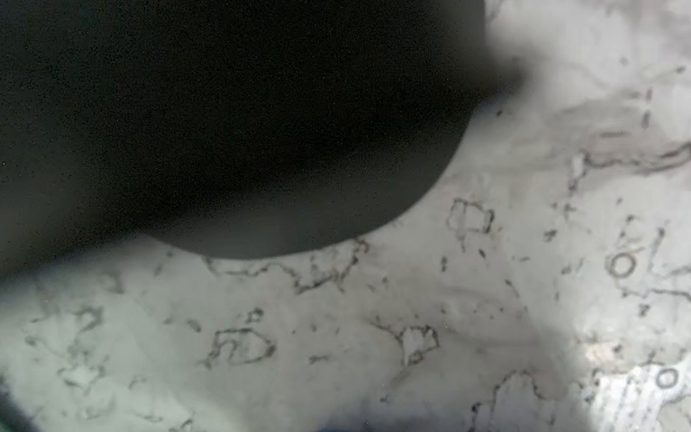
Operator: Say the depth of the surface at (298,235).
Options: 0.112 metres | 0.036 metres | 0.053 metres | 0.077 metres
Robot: 0.077 metres
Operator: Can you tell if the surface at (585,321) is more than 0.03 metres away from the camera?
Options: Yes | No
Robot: Yes
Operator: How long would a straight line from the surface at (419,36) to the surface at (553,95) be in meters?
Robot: 0.024 metres
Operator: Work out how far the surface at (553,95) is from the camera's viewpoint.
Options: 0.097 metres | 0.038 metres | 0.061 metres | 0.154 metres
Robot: 0.061 metres
